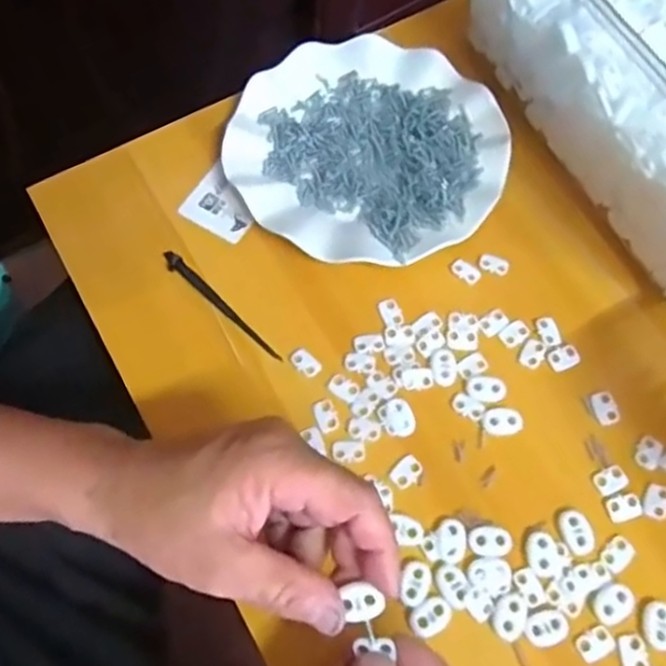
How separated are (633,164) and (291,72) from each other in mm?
235

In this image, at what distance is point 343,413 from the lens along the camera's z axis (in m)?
0.425

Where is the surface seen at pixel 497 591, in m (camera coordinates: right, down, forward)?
(0.084, 0.132, 0.391)

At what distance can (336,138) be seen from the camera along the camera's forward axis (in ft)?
1.623

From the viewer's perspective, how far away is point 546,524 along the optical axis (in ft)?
1.337

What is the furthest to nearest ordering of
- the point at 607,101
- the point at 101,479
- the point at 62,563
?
the point at 62,563, the point at 607,101, the point at 101,479

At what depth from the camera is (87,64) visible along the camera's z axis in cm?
87.3

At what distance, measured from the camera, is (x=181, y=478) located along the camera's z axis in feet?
1.012

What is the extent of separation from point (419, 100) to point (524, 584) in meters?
0.320

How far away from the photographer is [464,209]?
0.464 m

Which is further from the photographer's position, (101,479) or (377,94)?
(377,94)

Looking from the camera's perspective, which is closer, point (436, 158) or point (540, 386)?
point (540, 386)

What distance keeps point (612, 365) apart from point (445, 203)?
0.141 metres

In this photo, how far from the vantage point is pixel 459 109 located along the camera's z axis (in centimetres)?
49.8

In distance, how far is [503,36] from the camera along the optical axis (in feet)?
1.608

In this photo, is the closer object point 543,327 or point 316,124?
point 543,327

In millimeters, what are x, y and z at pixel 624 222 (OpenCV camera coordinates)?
(179, -70, 457)

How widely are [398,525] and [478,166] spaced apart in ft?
0.779

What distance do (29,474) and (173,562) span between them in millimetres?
78

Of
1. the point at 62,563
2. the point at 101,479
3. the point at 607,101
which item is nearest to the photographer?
the point at 101,479

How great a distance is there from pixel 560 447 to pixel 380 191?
0.635 ft

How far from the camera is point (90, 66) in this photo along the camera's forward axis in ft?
2.884

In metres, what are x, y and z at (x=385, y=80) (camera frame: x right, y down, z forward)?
(0.038, -0.185, 0.517)
